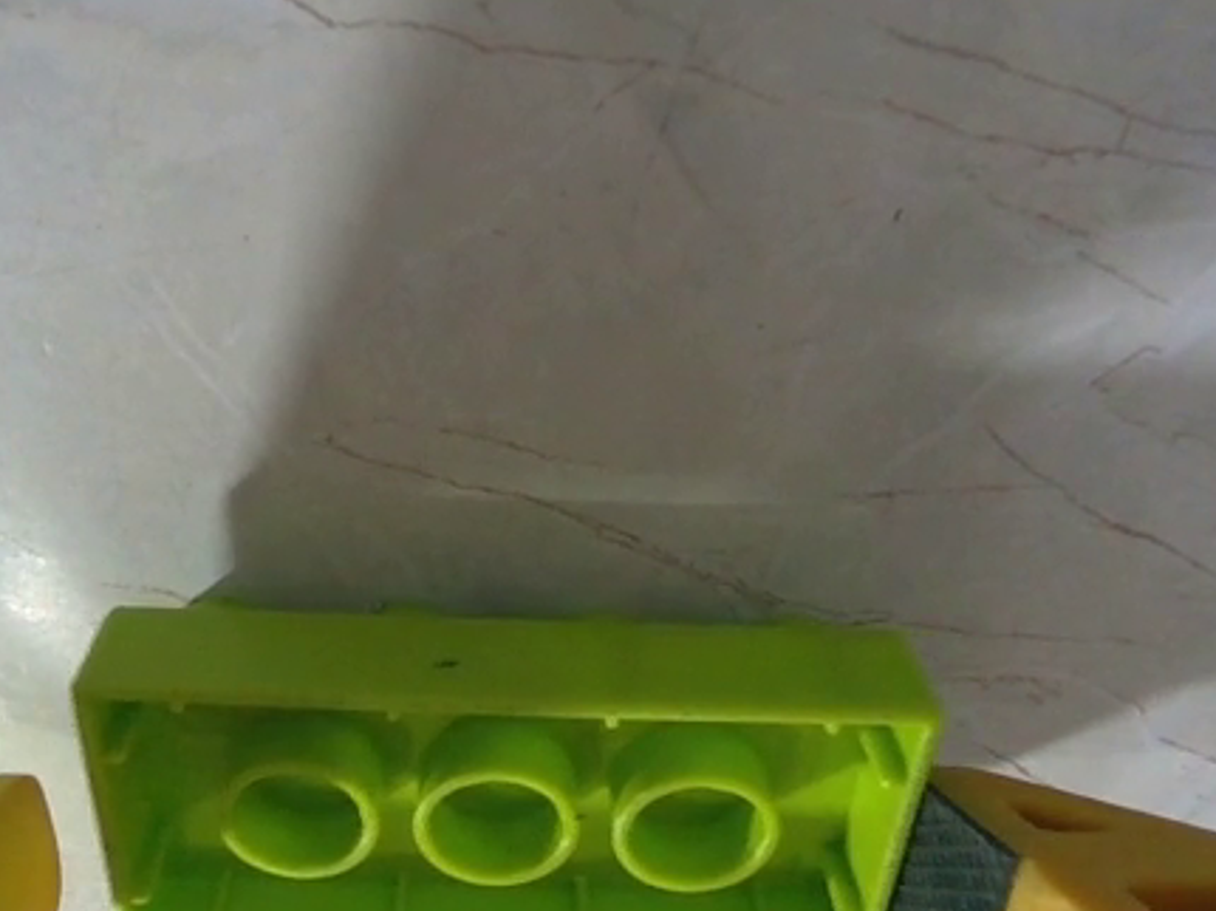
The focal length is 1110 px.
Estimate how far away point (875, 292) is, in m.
0.079
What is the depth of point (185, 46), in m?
0.073
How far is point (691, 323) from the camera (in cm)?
8.1
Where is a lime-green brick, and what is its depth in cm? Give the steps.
Location: (366, 790)
Edges: (91, 778), (914, 806)
Span in pixels = sqrt((914 - 91)**2 + (806 - 778)**2) = 823 px
Real span ~ 6.3 cm
Depth = focal length * real span / span in pixels = 1110 * 6.3 / 823 = 8.5 cm
